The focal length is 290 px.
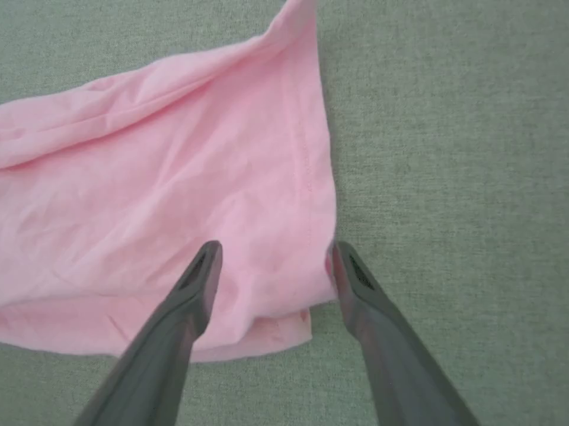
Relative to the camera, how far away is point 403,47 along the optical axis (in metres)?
0.14

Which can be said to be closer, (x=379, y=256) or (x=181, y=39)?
(x=379, y=256)

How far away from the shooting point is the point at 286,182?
13.6cm

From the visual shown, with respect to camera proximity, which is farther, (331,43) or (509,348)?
(331,43)

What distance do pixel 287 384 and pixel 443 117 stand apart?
0.477ft

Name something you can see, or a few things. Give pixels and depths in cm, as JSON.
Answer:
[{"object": "stitched hem", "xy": [304, 180], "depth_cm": 13.2}]

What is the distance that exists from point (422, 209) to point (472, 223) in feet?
0.07

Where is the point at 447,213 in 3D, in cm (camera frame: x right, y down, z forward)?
(7.3, 0.0, 13.0)

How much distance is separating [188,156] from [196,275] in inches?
2.96

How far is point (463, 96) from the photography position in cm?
13.5

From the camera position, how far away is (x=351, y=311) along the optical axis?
0.08 metres

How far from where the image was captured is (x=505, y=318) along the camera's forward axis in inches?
4.81

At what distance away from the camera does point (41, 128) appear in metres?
0.15

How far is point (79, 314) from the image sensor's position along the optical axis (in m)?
0.15

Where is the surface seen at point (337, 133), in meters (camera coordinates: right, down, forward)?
(0.026, -0.039, 0.143)

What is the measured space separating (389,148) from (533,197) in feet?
0.21

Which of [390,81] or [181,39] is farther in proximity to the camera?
[181,39]

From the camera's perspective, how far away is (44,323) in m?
0.15
